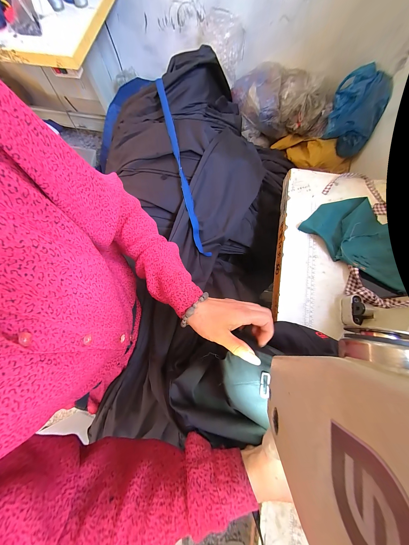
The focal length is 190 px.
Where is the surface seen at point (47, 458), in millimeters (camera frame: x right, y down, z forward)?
(-202, 238, 241)

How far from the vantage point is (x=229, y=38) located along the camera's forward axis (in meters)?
0.83

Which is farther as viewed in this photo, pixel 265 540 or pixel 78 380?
pixel 265 540

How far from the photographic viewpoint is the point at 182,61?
53.0 cm

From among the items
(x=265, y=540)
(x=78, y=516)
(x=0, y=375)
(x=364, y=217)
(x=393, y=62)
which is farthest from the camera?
(x=393, y=62)

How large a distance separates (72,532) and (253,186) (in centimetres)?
67.2

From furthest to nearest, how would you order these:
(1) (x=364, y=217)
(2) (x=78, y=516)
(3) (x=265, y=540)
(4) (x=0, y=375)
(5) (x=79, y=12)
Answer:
(5) (x=79, y=12) > (1) (x=364, y=217) > (3) (x=265, y=540) > (2) (x=78, y=516) > (4) (x=0, y=375)

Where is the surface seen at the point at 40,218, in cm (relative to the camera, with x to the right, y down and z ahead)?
(-14.5, -4.8, 16.5)

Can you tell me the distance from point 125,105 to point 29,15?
53.2 cm

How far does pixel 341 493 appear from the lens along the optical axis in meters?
0.07

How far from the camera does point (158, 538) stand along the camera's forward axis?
0.20 m

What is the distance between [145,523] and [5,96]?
0.41 metres

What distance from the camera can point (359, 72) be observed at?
2.875 feet

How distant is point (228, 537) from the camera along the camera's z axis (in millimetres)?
860

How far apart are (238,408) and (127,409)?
0.30 metres

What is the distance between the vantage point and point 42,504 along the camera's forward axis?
19.1 cm

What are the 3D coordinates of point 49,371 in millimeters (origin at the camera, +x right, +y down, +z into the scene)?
(-153, 97, 185)

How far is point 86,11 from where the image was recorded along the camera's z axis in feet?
2.45

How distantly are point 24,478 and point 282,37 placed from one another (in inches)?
62.12

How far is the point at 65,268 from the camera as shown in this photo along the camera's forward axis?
0.18m

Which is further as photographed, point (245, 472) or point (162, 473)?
point (162, 473)

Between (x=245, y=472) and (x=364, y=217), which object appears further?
(x=364, y=217)

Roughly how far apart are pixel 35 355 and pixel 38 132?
7.98 inches
